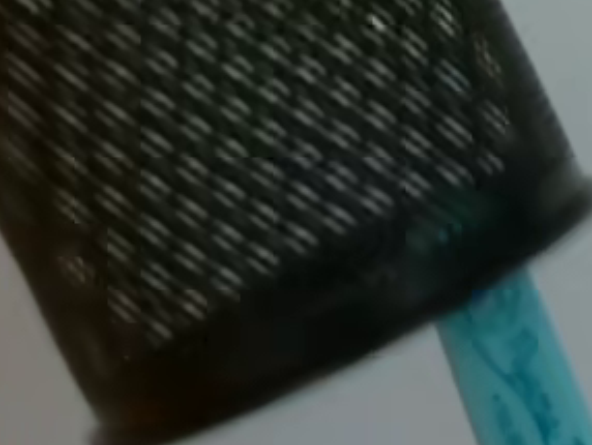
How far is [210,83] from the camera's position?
156 mm

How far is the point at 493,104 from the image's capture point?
16.5 cm

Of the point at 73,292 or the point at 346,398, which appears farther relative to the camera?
the point at 346,398

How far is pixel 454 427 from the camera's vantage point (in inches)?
18.76

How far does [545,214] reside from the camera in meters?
0.17

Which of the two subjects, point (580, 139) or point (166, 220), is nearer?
point (166, 220)

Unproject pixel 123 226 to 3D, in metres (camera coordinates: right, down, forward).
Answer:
(-0.022, 0.000, 0.162)

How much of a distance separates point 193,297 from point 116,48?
0.03 meters

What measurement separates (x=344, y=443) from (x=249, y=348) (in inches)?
11.75

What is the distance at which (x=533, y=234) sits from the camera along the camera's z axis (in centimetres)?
16.3

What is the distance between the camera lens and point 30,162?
0.17 metres

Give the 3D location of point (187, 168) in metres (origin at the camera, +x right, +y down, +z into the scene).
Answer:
(-0.013, -0.007, 0.158)

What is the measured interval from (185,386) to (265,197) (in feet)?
0.09

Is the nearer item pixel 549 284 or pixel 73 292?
pixel 73 292

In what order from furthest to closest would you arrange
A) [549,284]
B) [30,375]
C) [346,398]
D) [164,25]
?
[549,284]
[346,398]
[30,375]
[164,25]

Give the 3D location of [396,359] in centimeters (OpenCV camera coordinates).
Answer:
(3.7, 5.1, 47.1)

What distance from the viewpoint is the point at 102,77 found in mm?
158

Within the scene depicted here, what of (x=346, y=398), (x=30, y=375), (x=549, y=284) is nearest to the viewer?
(x=30, y=375)

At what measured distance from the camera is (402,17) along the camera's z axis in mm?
160

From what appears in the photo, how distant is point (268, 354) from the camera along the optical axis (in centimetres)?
15.8

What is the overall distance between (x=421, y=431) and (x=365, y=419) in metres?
0.03

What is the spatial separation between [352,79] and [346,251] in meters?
0.02

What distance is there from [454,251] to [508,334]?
2.3 cm
